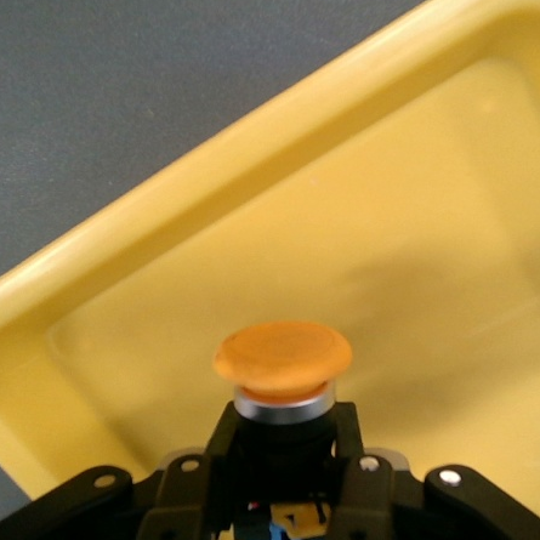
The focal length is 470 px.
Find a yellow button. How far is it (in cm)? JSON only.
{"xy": [282, 359], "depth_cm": 12.7}
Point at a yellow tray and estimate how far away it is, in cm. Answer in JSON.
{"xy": [469, 195], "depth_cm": 17.8}
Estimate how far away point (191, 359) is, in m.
0.20
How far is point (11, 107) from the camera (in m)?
0.17
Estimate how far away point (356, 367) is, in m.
0.20
